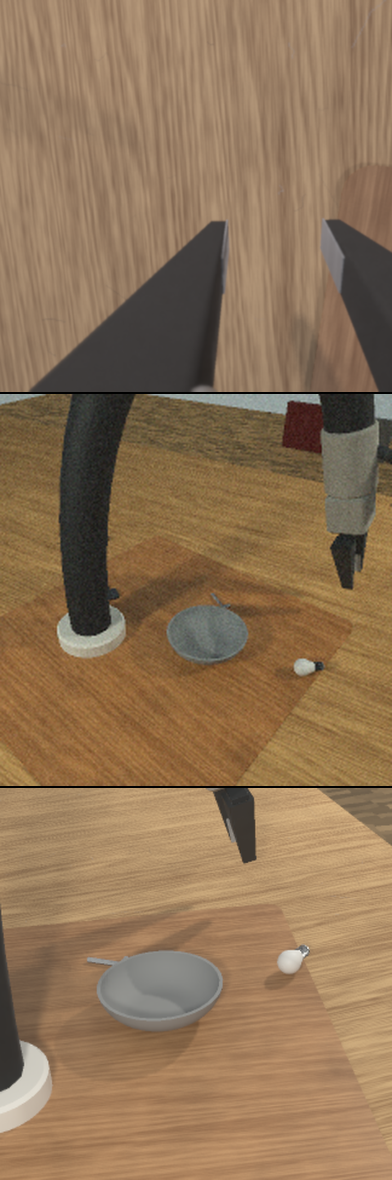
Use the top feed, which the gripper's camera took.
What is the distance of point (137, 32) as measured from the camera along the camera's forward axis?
7.63 inches

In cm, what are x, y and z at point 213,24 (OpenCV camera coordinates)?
(1.0, -9.2, 18.1)

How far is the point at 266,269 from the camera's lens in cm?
18.9

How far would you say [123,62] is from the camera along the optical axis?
0.199 meters

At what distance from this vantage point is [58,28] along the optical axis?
0.208 m

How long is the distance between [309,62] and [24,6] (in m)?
0.171

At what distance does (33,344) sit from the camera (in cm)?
24.4

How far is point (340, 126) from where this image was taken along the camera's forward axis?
16.8cm

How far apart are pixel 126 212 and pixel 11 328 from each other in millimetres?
122

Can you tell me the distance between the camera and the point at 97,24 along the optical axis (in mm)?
200

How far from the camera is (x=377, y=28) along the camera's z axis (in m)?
0.157

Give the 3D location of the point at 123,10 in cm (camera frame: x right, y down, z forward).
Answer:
(-3.9, -10.4, 19.5)

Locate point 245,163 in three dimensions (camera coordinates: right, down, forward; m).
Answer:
(0.028, -0.018, 0.185)

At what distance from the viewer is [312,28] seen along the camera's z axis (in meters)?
0.166
